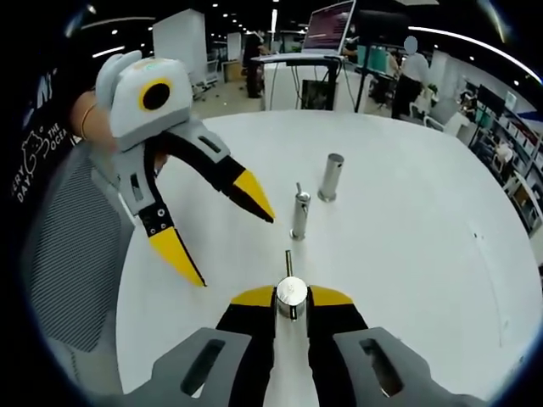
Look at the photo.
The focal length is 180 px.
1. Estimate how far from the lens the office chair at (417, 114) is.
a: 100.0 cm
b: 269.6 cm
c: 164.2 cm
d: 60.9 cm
c
